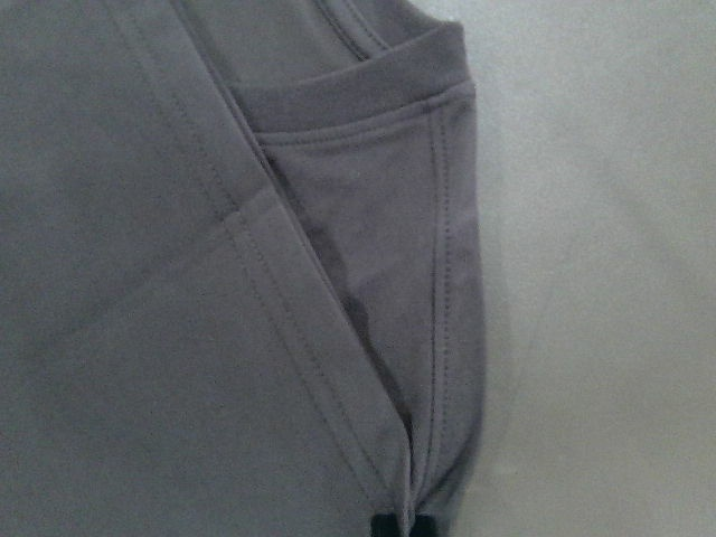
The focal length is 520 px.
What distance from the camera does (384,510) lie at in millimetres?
157

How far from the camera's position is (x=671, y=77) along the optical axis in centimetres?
15.4

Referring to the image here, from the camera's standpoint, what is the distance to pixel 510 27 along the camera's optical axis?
0.528 feet

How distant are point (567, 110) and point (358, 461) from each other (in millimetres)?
125

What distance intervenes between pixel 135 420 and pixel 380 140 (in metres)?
0.123

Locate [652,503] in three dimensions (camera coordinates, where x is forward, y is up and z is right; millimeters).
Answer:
(147, -68, 84)

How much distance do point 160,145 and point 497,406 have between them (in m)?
0.138

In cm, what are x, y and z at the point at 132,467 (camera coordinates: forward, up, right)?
(17.3, -6.7, -7.6)

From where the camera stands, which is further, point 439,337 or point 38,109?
point 38,109

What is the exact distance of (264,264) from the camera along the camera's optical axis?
0.168 metres

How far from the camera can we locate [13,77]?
184mm

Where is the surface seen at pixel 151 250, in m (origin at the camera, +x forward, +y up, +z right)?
(0.175, 0.006, -0.070)

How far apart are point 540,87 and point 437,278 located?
0.218ft

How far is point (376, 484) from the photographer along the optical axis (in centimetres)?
15.8

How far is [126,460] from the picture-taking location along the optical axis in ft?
0.568

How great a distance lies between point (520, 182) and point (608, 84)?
40 mm

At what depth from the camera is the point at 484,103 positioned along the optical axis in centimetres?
16.0

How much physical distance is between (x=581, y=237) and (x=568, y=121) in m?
0.036

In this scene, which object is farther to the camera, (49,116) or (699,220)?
(49,116)

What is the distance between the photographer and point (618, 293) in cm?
15.2

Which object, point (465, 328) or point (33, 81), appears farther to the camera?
point (33, 81)
